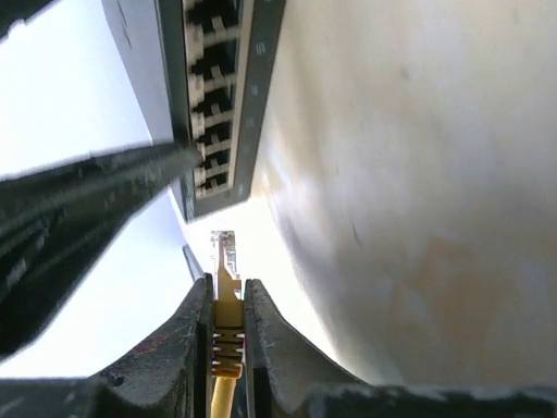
Query: Judging from the image, how far is pixel column 126, row 125 from pixel column 84, row 248? (in inches) Digits only.
Result: 21.2
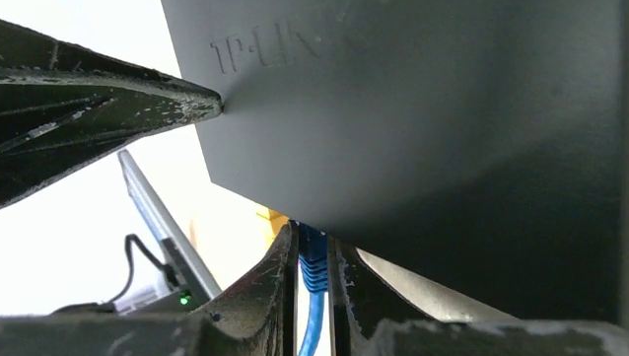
Query: Judging from the image, how far is pixel column 154, row 62 from pixel column 322, row 59? (in inches) Digits only.
Result: 10.0
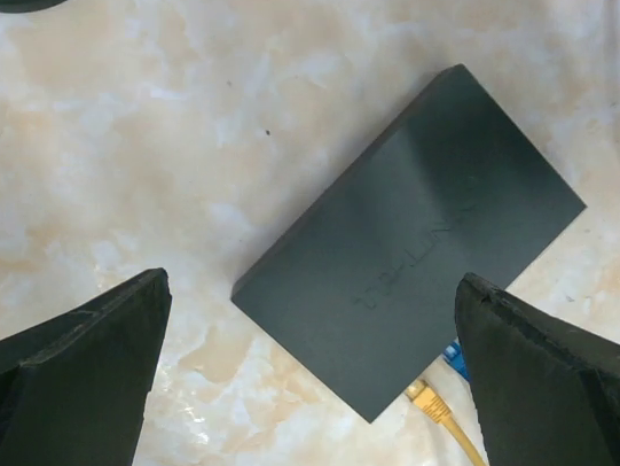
Query: Judging from the image, how far is pixel column 272, row 435 from pixel column 79, row 164? (in inches) Digits only.
Result: 7.1
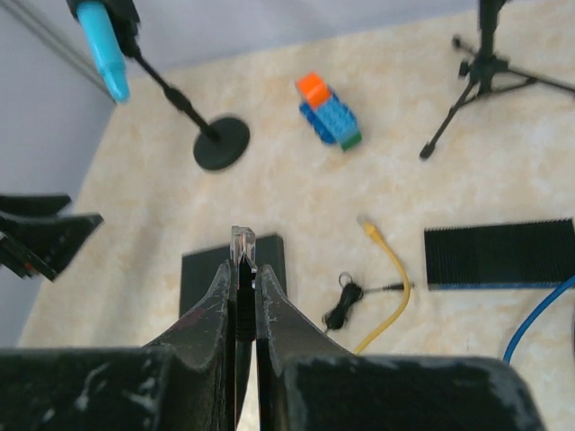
Query: Judging from the image, how far is pixel column 384, row 339 from pixel column 41, row 152? (in inches) Digits only.
Result: 30.4
